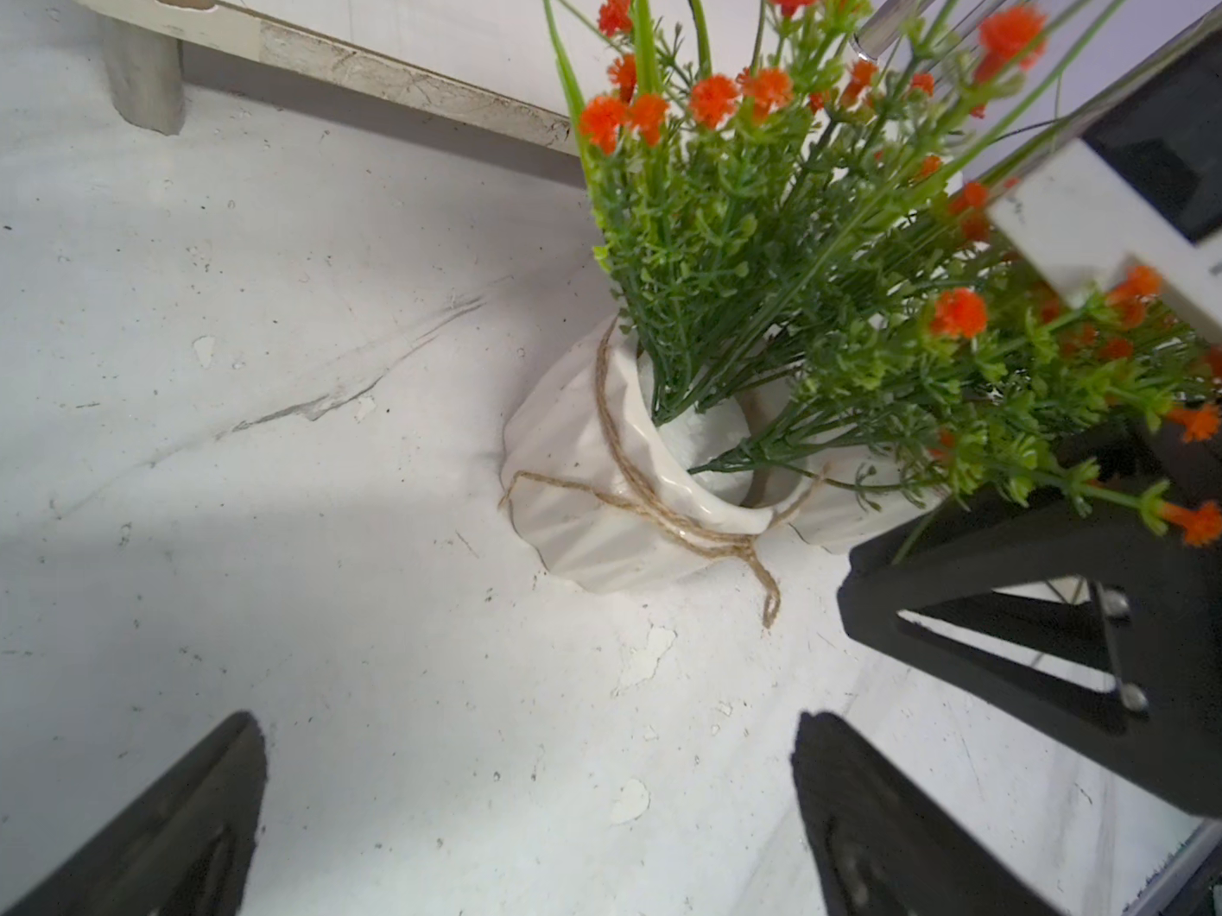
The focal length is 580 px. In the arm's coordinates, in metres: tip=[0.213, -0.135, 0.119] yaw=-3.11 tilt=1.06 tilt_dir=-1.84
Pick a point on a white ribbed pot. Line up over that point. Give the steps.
White ribbed pot: pixel (609, 548)
Spot straight below the gripper: (381, 758)
Gap right in the picture ≈ 0.058 m
Gap up in the picture ≈ 0.057 m
Picture right, in the arm's axes = (cos(yaw), sin(yaw)) = (cos(-3.11), sin(-3.11)) = (-1.000, -0.032)
Picture up, in the arm's axes = (-sin(yaw), cos(yaw)) = (0.032, -1.000)
Move = gap right · picture right + gap up · picture up = 0.058 · (-1.000, -0.032) + 0.057 · (0.032, -1.000) = (-0.056, -0.059) m
New position = tip + move = (0.213, -0.135) + (-0.056, -0.059) = (0.157, -0.194) m
Distance to move = √((-0.056)² + (-0.059)²) = 0.081 m
Lined up to begin with (within 0.02 m)? 0.081 ≥ 0.02, so no
